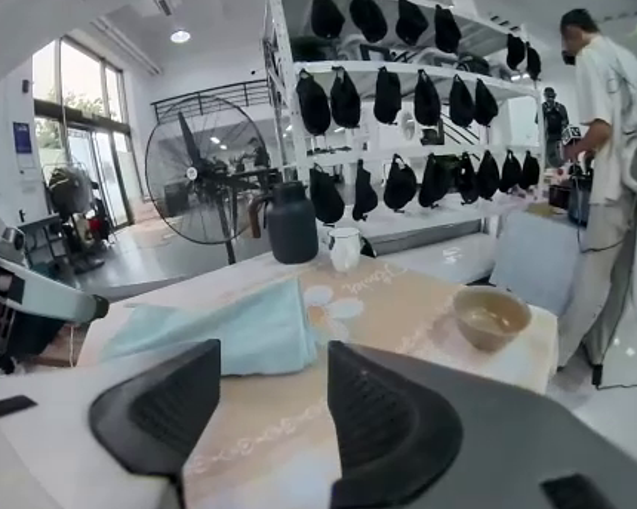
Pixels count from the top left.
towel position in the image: (222, 327)
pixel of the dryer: not in frame
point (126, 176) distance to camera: 3.90 m
